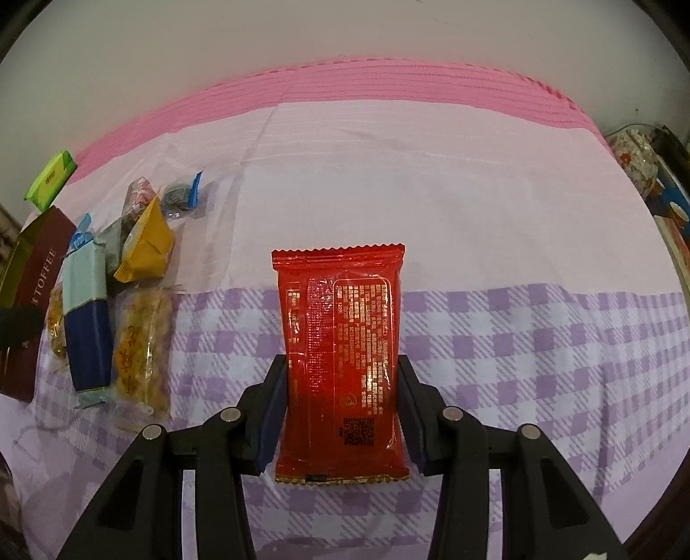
Which sits further from the lens, the spot at pixel 204,136 or the glossy red foil packet seen at 340,346?
Answer: The spot at pixel 204,136
is the spot at pixel 403,441 closer than 0.05 metres to the camera
(Y/N)
Answer: N
Is the spot at pixel 171,353 or the spot at pixel 392,327 the nearer one?
Answer: The spot at pixel 392,327
What's the camera's distance to the purple checked cloth seen at 543,346? Roughly is fine.
Answer: About 0.12 metres
Let me know the depth of the spot at pixel 250,318. Roughly is fine.
Answer: About 0.14 metres
Give me the depth of the spot at pixel 561,407. Roughly is fine.
Answer: About 0.10 metres
